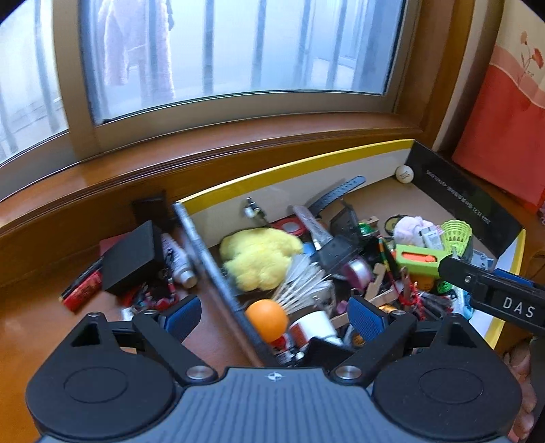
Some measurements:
**Question:** Is the black block seen at (131, 256) nearer to the camera than the orange ball seen at (267, 319), or the other way round?
**Answer:** orange ball

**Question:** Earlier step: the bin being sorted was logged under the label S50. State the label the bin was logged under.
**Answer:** The bin was logged under the label S50.

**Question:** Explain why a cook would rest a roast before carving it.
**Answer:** Resting lets the juices settle back into the meat, so less runs out when it's cut.

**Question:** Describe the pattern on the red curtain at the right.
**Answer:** It has a branching, plant-like pattern on it.

**Question:** Work out how far the green-and-orange case seen at (419, 261) is from the camera's viewpoint. In cm, please. No need to be exact.
**Answer:** 27

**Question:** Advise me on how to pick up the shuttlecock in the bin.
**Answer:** Grip it gently by its firm rounded base so the delicate skirt isn't bent or crushed.

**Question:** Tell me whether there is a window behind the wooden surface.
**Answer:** Yes, there is.

